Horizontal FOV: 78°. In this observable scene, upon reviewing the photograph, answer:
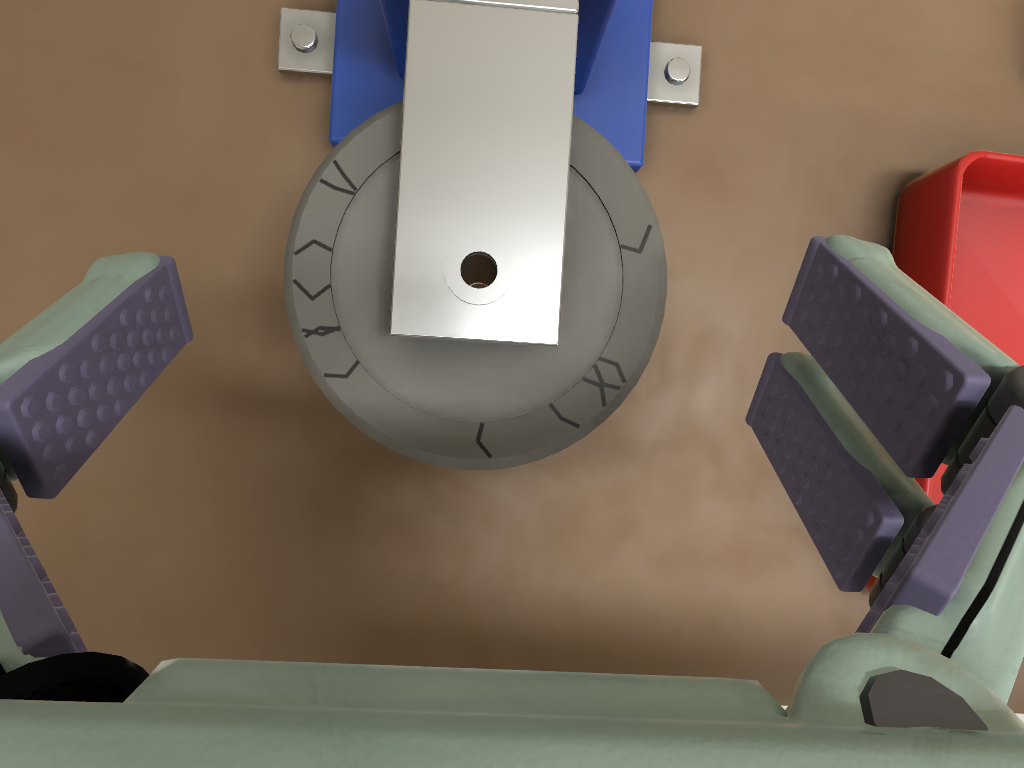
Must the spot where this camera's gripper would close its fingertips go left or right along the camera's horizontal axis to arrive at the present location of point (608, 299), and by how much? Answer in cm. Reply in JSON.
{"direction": "right", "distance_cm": 3.0}

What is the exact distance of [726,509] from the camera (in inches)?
10.01

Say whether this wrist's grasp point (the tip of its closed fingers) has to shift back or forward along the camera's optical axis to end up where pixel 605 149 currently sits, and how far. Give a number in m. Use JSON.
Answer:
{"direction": "forward", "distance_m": 0.031}

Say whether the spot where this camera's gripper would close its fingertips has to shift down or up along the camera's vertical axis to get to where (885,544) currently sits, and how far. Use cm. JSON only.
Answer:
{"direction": "down", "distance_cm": 3.9}

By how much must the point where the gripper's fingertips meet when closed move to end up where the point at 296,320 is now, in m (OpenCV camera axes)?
(-0.048, -0.002, 0.027)

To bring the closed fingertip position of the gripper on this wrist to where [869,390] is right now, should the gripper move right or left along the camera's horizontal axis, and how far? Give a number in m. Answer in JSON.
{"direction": "right", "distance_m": 0.061}

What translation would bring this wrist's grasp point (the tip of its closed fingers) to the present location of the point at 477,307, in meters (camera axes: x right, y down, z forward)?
(-0.003, -0.004, 0.019)

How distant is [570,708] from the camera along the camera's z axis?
0.042 m

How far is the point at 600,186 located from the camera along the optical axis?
0.527 ft

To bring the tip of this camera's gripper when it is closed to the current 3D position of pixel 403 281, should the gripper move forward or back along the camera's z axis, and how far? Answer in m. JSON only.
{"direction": "forward", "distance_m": 0.018}

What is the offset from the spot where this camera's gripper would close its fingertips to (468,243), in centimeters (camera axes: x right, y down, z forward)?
(-0.5, -1.9, 1.7)

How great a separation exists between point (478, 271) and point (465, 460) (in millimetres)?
54

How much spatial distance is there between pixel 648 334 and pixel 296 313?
88mm

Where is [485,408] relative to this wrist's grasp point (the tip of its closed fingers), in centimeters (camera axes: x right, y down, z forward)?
(-0.2, 2.0, 3.1)

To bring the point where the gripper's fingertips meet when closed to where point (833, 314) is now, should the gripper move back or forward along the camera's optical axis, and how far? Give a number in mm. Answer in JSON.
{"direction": "back", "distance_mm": 19}

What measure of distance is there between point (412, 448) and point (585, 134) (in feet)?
0.297

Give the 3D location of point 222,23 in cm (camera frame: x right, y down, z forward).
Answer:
(-11.1, -13.9, 24.4)

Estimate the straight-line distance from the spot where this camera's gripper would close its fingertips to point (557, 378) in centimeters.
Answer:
3.8

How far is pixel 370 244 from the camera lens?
159 millimetres

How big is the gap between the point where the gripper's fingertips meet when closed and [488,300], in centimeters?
1.8
